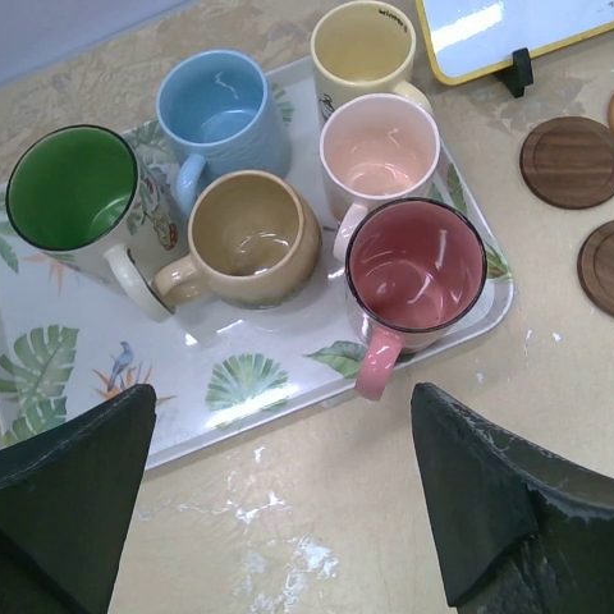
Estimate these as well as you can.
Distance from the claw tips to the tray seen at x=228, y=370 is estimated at 28 cm.
